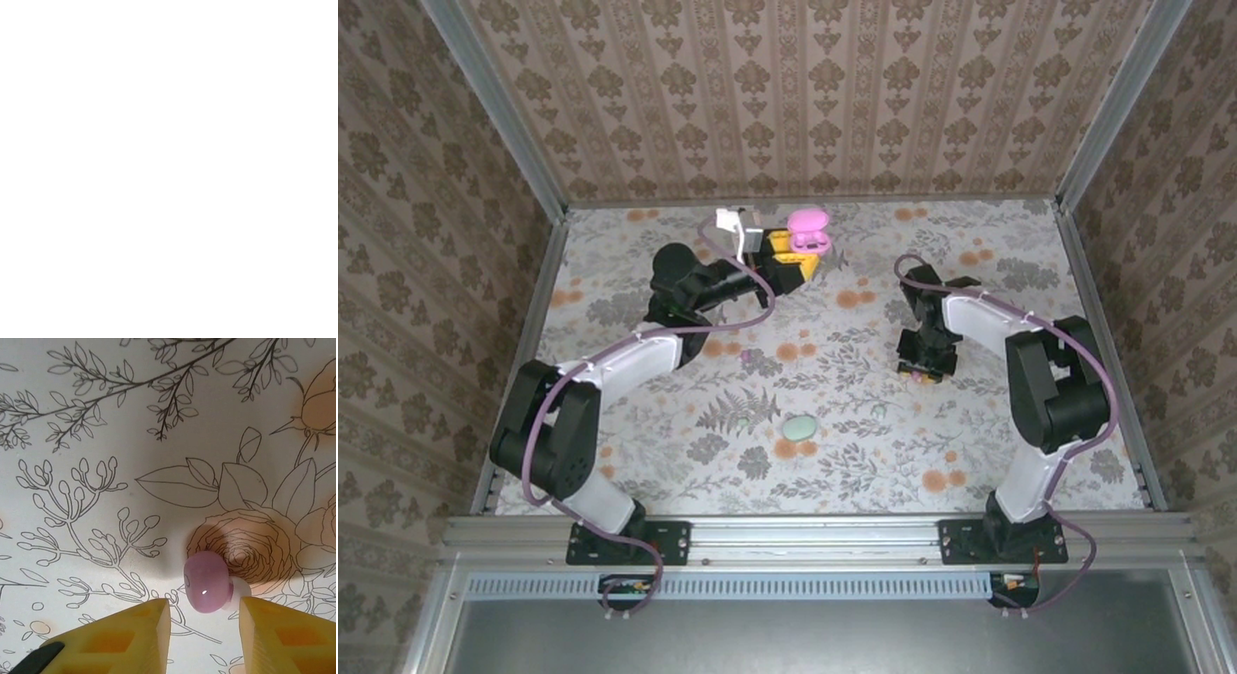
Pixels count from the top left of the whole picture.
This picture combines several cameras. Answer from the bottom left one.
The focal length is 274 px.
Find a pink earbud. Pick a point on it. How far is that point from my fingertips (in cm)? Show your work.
Where the fingertips would meet: pixel (205, 609), depth: about 9.3 cm
Pink earbud: pixel (206, 583), depth: about 8.9 cm
Forward = object depth - fingertip depth = 8.9 - 9.3 = -0.4 cm
Right of the fingertips: about 0.1 cm
Down from the fingertips: about -1.0 cm
Straight-line distance = sqrt(forward^2 + right^2 + down^2) = sqrt((-0.4)^2 + 0.1^2 + (-1.0)^2) = 1.1 cm
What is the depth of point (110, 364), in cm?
7.1
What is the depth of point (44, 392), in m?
0.075
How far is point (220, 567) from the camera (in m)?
0.090
